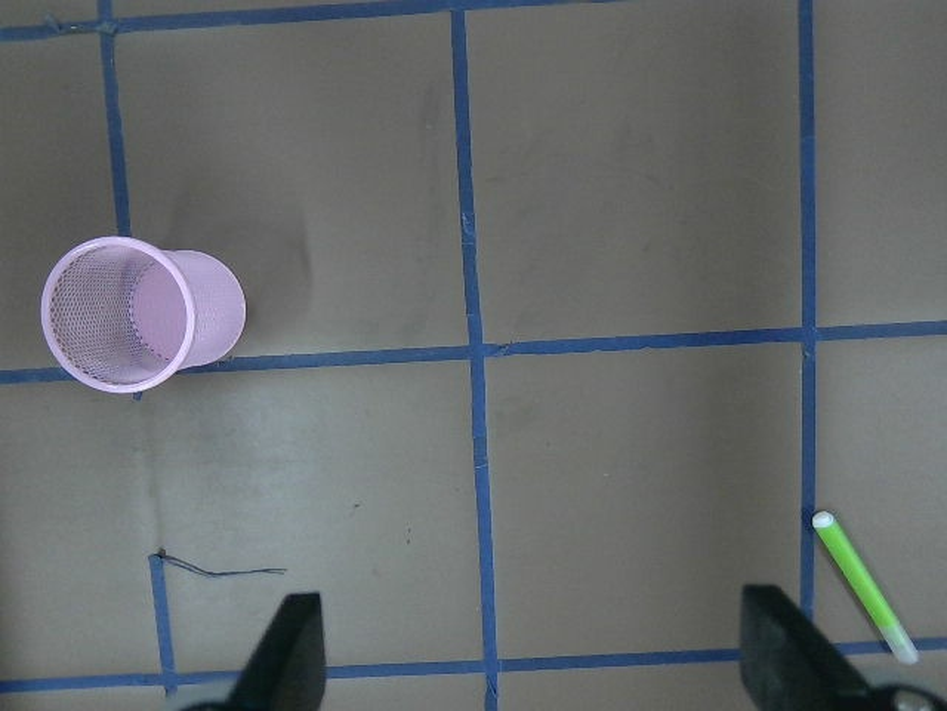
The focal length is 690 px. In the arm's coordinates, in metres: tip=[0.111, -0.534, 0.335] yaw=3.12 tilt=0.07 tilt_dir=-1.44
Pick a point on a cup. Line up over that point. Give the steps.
Cup: at (139, 310)
Where the gripper would land: (500, 413)
Error right in the picture ≈ -0.256 m
Error up in the picture ≈ 0.081 m
Picture right, in the arm's axes = (cos(yaw), sin(yaw)) = (cos(3.12), sin(3.12)) = (-1.000, 0.022)
Picture up, in the arm's axes = (-sin(yaw), cos(yaw)) = (-0.022, -1.000)
Move = error right · picture right + error up · picture up = -0.256 · (-1.000, 0.022) + 0.081 · (-0.022, -1.000) = (0.254, -0.087) m
Goal = tip + move = (0.111, -0.534) + (0.254, -0.087) = (0.365, -0.621) m
Length of the move = √(0.254² + (-0.087)²) = 0.268 m
Lined up already (within 0.02 m)? 0.268 ≥ 0.02, so no
